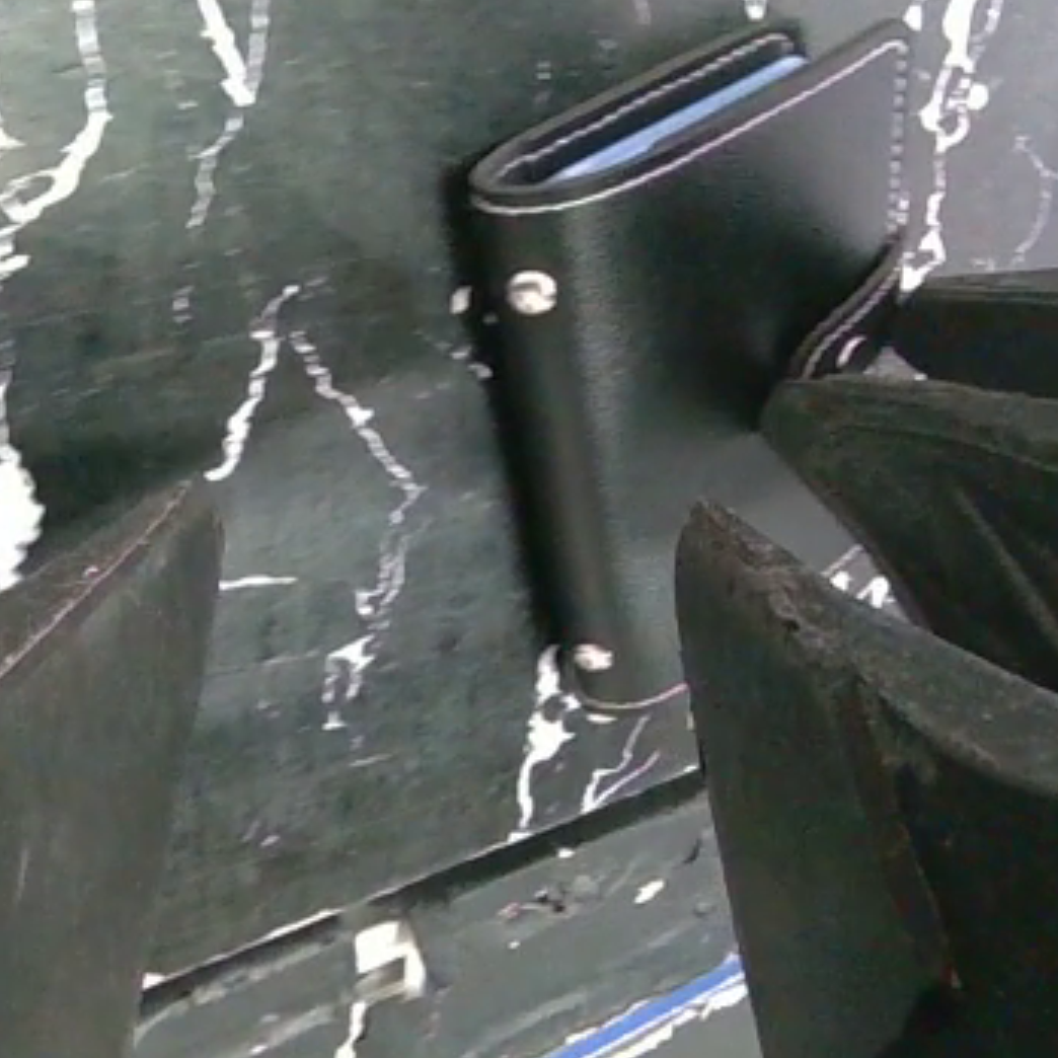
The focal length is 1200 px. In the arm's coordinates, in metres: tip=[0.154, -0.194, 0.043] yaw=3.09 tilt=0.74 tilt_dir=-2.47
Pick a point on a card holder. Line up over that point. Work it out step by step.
Card holder: at (703, 220)
Spot straight below the gripper: (325, 428)
Gap right in the picture: about 0.052 m
Gap up in the picture: about 0.028 m
Picture right, in the arm's axes = (cos(yaw), sin(yaw)) = (cos(3.09), sin(3.09)) = (-0.999, 0.052)
Picture up, in the arm's axes = (-sin(yaw), cos(yaw)) = (-0.052, -0.999)
Move = gap right * picture right + gap up * picture up = 0.052 * (-0.999, 0.052) + 0.028 * (-0.052, -0.999) = (-0.053, -0.025) m
New position = tip + move = (0.154, -0.194) + (-0.053, -0.025) = (0.101, -0.219) m
Length of the move = sqrt((-0.053)^2 + (-0.025)^2) = 0.059 m
Lined up to begin with (within 0.02 m)? 0.059 >= 0.02, so no
